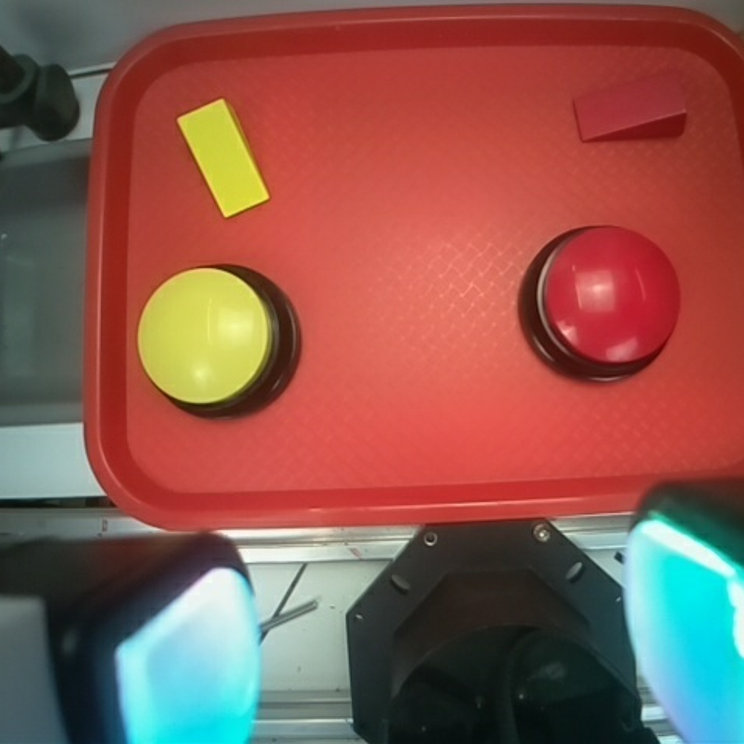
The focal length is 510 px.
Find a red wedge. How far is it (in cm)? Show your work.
Position in the image: (631, 112)
Opposite edges: (576, 114), (684, 103)
Apparent size = sqrt((684 - 576)**2 + (114 - 103)**2) = 109 px
Real size ~ 6.4 cm
Depth = focal length * real size / apparent size = 510 * 6.4 / 109 = 29.9 cm
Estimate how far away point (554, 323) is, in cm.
27.6
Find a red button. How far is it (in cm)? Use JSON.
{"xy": [606, 296], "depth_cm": 27.2}
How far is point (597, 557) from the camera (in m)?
0.291
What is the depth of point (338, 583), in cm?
29.0
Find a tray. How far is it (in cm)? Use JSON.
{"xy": [428, 465], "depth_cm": 29.5}
